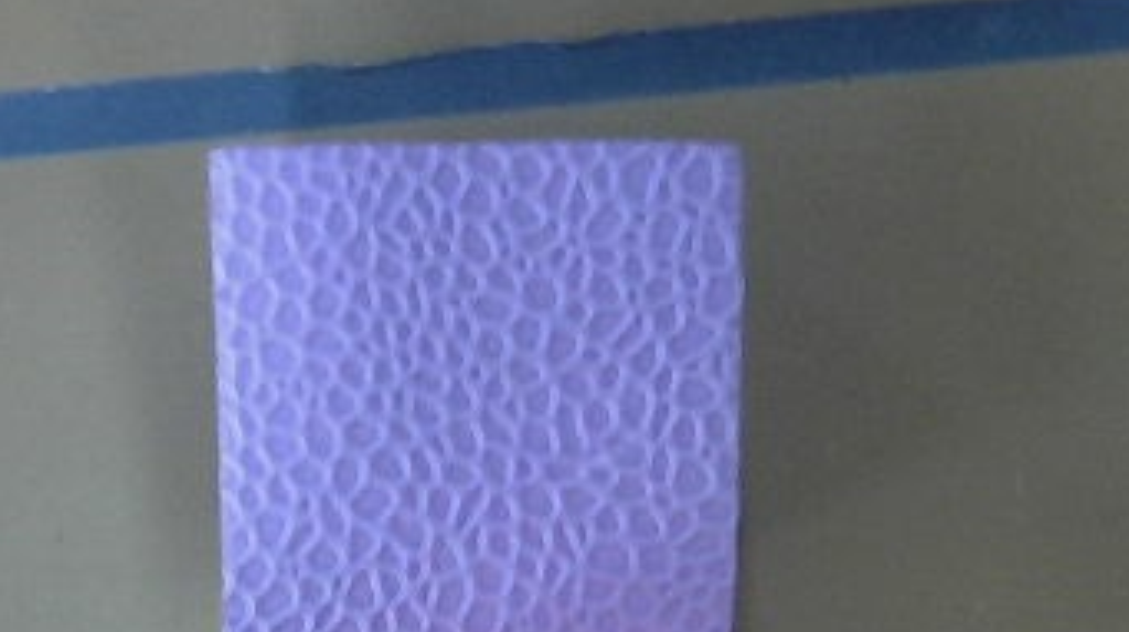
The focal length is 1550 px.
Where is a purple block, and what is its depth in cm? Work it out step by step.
Location: (478, 342)
Opposite edges: (220, 402), (736, 402)
Span in pixels = 736 - 220 = 516 px
True span ≈ 5.3 cm
Distance from the camera = focal length · true span / span in pixels = 1550 · 5.3 / 516 = 15.9 cm
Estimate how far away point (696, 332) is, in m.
0.158
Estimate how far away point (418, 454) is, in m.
0.159
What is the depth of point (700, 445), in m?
0.159
